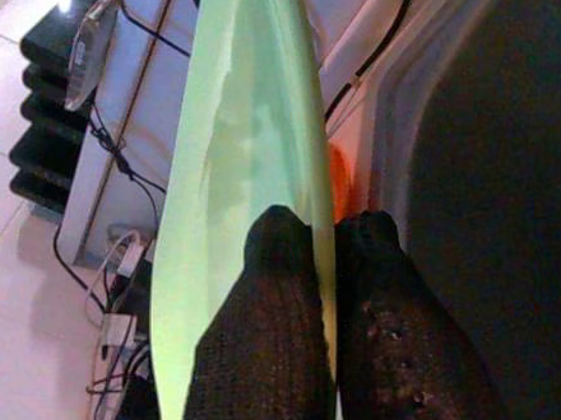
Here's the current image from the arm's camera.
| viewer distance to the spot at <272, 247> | 78 mm |
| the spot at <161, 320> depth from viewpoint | 234 mm |
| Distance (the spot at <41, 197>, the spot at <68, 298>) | 175 mm |
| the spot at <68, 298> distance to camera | 863 mm |
